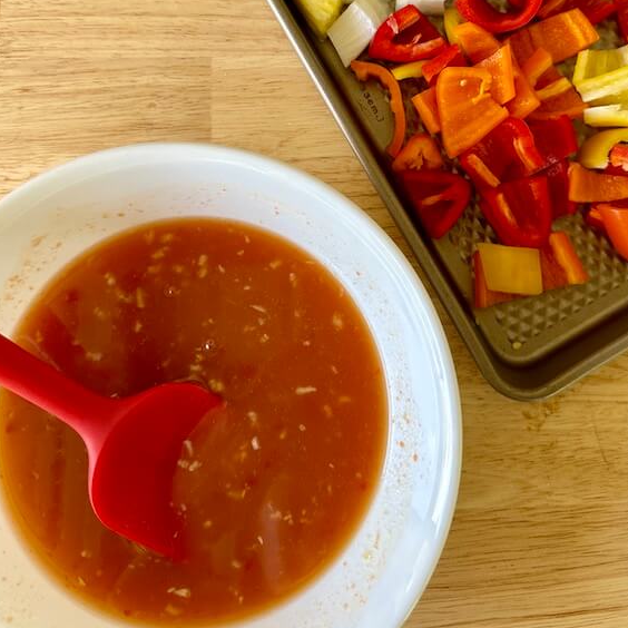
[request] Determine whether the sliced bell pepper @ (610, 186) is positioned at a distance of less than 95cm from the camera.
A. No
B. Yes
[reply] B.
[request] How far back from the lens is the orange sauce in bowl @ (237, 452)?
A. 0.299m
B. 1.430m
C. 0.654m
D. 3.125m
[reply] C.
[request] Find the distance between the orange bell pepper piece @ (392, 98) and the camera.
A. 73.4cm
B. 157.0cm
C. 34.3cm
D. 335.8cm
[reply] A.
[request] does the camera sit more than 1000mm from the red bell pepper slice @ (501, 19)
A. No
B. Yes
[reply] A.
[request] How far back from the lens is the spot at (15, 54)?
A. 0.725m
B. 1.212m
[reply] A.
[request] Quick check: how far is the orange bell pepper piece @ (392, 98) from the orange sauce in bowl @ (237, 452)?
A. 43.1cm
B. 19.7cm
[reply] B.
